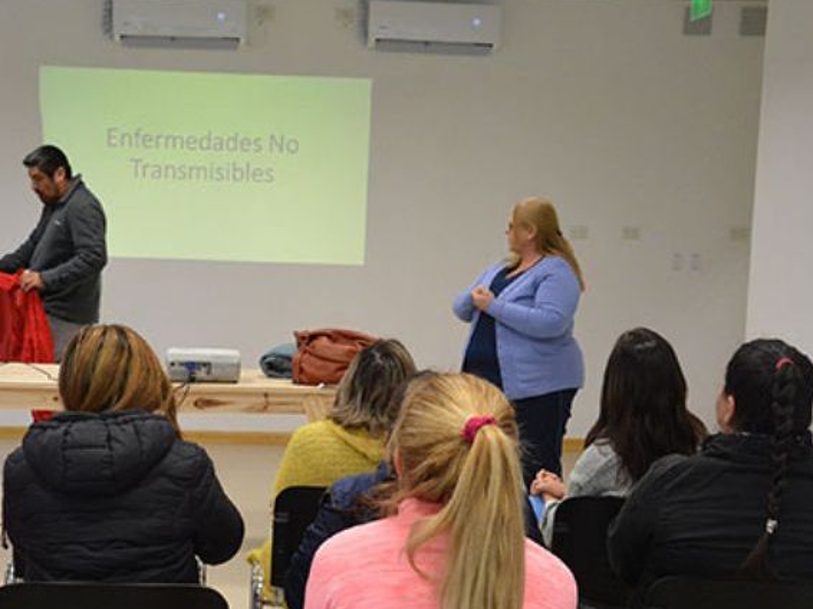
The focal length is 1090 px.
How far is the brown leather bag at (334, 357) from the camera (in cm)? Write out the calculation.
Edge pixels: (294, 337), (377, 337)
Physical size: about 33.7 cm
Size in pixels = 377 - 294 = 83 px
Depth = focal length * physical size / size in pixels = 1090 * 33.7 / 83 = 442.6 cm
